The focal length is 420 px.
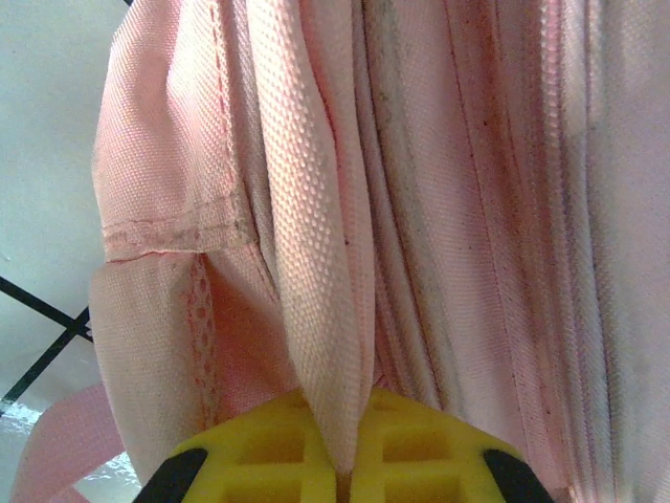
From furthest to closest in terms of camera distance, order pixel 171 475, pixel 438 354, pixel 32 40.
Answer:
pixel 32 40 > pixel 438 354 > pixel 171 475

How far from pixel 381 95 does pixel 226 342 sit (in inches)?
2.53

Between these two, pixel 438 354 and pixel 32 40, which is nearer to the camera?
pixel 438 354

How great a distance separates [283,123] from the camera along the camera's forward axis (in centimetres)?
6.8

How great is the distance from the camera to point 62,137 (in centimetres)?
13.9

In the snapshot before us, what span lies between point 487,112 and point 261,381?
83 mm

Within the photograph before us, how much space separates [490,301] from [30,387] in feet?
0.525

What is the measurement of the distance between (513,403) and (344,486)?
0.072m

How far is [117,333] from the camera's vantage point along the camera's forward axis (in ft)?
0.285

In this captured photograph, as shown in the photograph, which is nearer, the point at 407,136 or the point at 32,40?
the point at 407,136

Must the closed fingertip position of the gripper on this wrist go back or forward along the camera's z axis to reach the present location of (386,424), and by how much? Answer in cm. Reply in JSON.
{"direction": "back", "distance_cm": 2.2}

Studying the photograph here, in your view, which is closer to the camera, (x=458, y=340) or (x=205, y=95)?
(x=205, y=95)

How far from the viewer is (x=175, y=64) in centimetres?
9.1

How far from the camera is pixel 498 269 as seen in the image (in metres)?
0.108

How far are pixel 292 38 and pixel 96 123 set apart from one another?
0.356ft

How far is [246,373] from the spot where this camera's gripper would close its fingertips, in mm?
22

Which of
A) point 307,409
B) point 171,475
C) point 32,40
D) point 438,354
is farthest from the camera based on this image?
point 32,40

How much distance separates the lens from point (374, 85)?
3.46 inches

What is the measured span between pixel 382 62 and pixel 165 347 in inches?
2.93

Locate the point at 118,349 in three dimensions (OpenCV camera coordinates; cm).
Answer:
(-4.5, 2.0, 8.7)

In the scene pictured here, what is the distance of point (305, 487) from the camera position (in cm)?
5.6

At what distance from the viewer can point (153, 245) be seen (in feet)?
0.301

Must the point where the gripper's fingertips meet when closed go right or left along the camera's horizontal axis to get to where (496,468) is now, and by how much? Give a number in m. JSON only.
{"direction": "right", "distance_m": 0.022}

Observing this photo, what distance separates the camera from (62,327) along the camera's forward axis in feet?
0.491

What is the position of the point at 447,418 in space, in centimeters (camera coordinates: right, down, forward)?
(2.0, 2.9, 7.3)

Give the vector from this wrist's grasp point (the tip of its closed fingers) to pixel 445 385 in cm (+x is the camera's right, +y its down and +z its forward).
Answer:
(2.7, -0.1, 1.2)

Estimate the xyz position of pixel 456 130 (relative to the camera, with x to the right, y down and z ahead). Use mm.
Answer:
(29, -29, 98)
